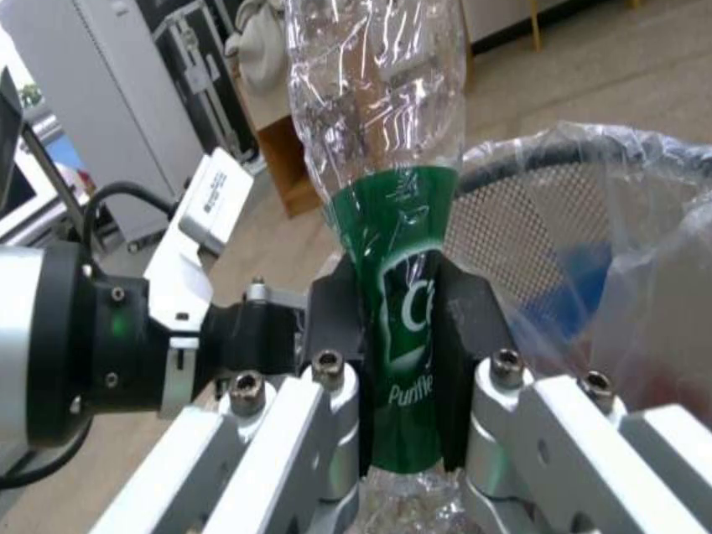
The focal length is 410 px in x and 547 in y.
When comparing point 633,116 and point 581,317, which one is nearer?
point 581,317

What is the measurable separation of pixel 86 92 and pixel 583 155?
2.105m

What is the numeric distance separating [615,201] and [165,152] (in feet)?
6.640

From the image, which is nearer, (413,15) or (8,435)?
(413,15)

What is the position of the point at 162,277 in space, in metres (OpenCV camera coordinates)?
(-0.094, 0.004, 0.200)

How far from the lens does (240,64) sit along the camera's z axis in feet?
4.193

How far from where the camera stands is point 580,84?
1.233m

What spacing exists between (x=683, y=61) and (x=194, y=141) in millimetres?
1962

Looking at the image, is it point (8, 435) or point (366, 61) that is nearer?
point (366, 61)

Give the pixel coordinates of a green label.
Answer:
(394, 226)

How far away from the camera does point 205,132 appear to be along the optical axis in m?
2.364

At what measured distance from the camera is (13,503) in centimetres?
109.1

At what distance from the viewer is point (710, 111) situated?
0.869m

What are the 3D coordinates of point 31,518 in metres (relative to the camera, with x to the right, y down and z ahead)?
(-0.798, 0.465, 0.998)

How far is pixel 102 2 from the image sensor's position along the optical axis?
1734 mm

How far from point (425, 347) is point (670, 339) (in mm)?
146

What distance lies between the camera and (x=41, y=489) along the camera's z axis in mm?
1070

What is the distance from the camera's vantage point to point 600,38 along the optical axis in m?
1.394
